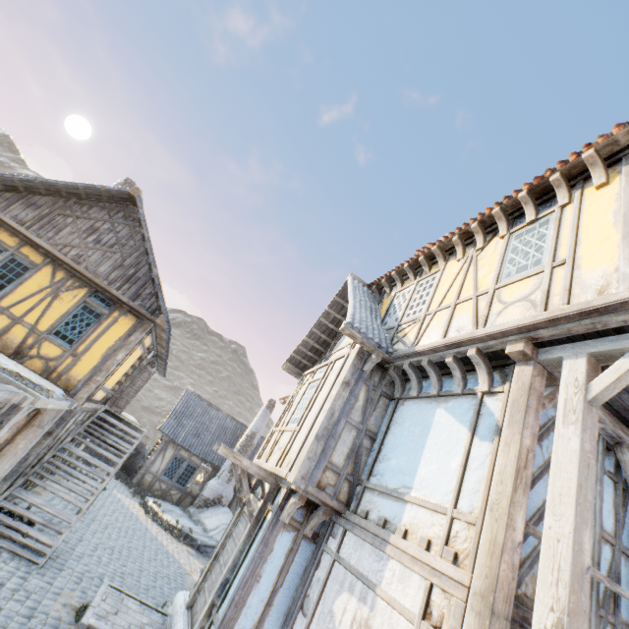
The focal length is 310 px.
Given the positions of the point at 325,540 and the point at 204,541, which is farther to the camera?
the point at 204,541

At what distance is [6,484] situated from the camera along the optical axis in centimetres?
770

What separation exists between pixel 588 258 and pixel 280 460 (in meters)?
6.44

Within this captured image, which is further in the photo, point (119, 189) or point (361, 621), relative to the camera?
point (119, 189)

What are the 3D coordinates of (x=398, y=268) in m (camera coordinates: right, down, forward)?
(2.30, -1.25, 8.60)

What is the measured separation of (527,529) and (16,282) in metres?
12.4

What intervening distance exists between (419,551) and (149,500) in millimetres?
16870

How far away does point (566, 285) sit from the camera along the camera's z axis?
399 cm

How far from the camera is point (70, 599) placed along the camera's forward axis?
6660 millimetres

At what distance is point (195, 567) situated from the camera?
12.1 meters

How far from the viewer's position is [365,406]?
649 cm

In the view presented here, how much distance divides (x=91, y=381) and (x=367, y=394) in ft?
25.6

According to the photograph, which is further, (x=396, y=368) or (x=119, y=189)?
(x=119, y=189)

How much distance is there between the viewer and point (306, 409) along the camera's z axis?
24.6 ft

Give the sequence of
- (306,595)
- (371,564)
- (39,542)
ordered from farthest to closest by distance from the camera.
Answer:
(39,542)
(306,595)
(371,564)

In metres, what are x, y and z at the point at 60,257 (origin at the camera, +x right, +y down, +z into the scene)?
(-7.42, -1.68, 9.19)

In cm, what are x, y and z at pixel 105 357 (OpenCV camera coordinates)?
(-611, 125, 920)

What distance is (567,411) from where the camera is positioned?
11.4ft

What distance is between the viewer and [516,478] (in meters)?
3.50

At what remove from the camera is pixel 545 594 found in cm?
269

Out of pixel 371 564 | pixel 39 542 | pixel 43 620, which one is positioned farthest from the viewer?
pixel 39 542

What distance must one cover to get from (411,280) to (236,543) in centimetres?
725

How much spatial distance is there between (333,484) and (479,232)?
5719mm
